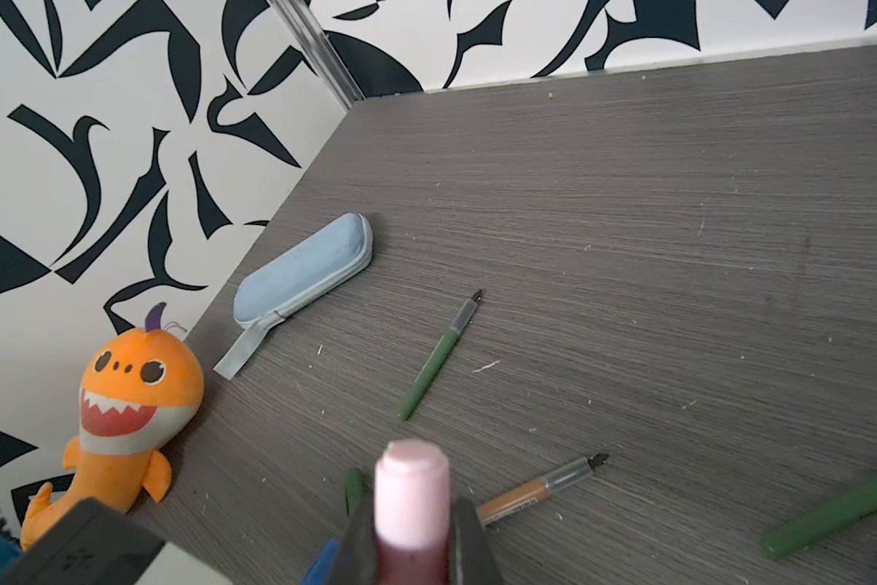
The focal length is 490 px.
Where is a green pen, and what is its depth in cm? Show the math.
Position in the image: (470, 307)
Edge pixels: (400, 419), (479, 289)
Size in pixels = √((479 − 400)² + (419 − 289)²) = 152 px
Physical size ≈ 12.1 cm
Distance = focal length × physical size ÷ size in pixels = 490 × 12.1 ÷ 152 = 39.0 cm
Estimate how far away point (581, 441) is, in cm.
31.8
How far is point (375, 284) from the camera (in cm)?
51.5
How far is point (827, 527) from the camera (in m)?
0.234
